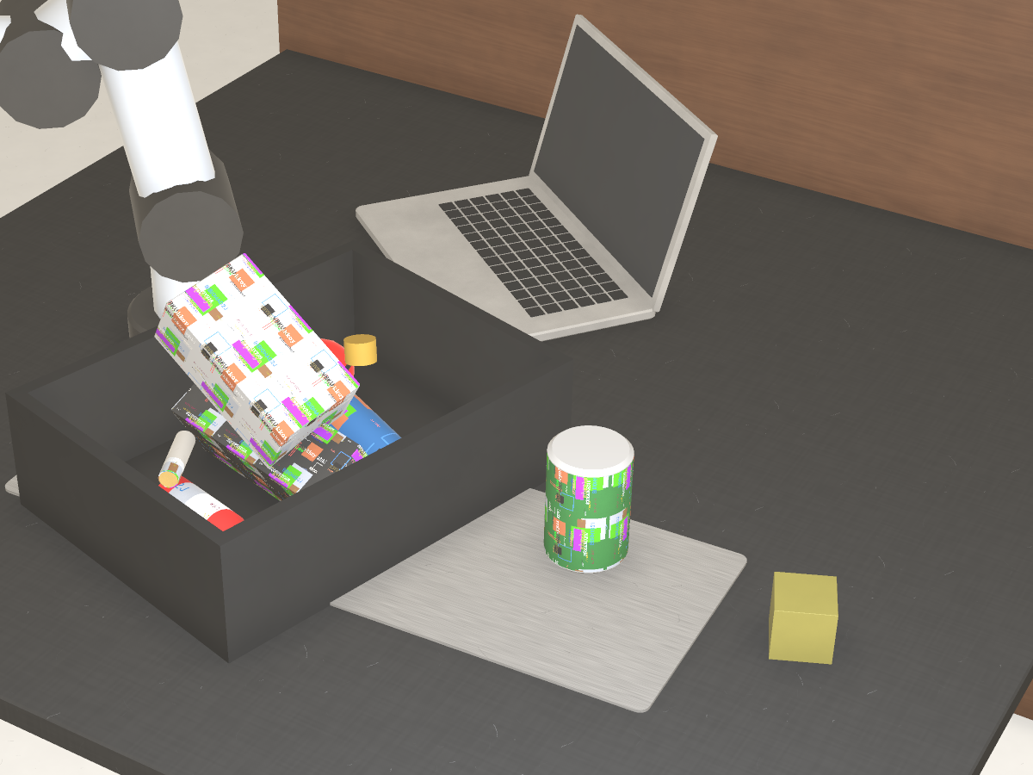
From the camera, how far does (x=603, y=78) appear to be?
7.294 ft

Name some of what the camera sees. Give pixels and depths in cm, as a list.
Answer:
- cube (803, 617): 164.9 cm
- cylinder (360, 350): 186.7 cm

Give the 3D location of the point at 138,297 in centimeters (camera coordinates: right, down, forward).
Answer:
(-38.5, -9.1, 207.3)

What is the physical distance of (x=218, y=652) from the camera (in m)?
1.664

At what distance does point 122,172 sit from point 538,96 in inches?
20.32

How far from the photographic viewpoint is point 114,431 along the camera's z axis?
186.1 centimetres

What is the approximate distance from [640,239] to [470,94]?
0.508 metres

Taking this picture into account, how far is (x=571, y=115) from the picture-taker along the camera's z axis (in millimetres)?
2283

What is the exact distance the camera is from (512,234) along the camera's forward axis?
2.245 m

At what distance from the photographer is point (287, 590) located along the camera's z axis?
1674mm

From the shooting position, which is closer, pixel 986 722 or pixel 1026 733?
pixel 986 722

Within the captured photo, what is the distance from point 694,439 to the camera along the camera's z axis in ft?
6.370

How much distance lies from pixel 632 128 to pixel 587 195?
0.365ft

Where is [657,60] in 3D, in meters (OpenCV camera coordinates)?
(0.166, -0.385, 2.401)

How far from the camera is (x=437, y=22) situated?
253.8cm

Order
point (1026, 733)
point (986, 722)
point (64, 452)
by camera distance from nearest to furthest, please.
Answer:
point (986, 722) → point (64, 452) → point (1026, 733)

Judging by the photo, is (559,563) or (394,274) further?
(394,274)

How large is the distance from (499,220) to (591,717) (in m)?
0.802
